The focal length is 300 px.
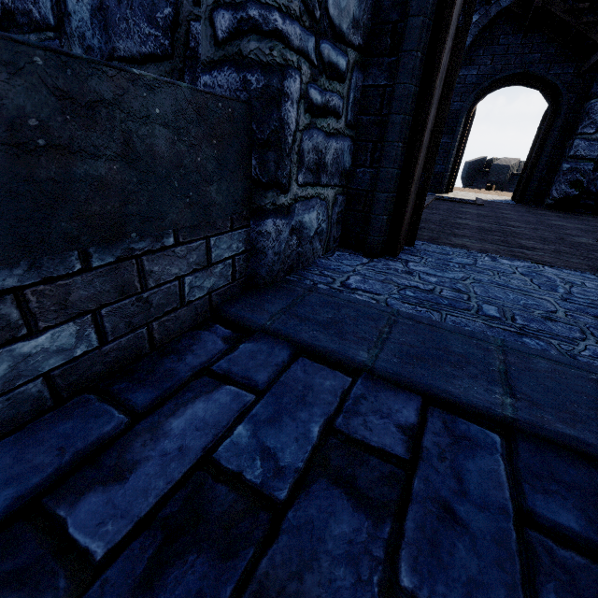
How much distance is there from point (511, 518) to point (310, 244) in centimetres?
188

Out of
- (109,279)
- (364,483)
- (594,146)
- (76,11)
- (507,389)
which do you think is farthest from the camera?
(594,146)

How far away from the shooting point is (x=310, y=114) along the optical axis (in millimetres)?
1785

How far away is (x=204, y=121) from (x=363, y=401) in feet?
4.31

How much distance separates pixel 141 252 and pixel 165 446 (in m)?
0.71

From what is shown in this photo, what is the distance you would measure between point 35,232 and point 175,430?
0.73 meters

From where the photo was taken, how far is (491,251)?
3.19 metres

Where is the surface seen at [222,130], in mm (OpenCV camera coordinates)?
(-344, -762, 1352)

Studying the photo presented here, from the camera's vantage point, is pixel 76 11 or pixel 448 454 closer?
pixel 448 454

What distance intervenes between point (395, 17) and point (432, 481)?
2.81 meters

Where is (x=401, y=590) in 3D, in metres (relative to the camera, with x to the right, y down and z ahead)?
(0.23, 0.67, 0.69)

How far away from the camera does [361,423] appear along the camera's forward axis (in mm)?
1075

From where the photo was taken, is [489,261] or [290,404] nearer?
[290,404]

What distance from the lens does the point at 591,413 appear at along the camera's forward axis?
114cm

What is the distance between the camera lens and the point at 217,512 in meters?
0.80

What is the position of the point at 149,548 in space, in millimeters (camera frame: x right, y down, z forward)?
(-358, 596, 713)

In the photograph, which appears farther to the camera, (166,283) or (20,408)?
(166,283)

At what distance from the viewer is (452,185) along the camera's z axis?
29.2 feet

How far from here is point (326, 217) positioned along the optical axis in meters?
2.44

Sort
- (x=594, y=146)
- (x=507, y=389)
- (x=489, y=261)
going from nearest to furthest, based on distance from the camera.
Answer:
(x=507, y=389) → (x=489, y=261) → (x=594, y=146)

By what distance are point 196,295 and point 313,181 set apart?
114 cm

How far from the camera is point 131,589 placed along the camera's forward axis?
648 millimetres

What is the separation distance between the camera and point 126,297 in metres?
1.16
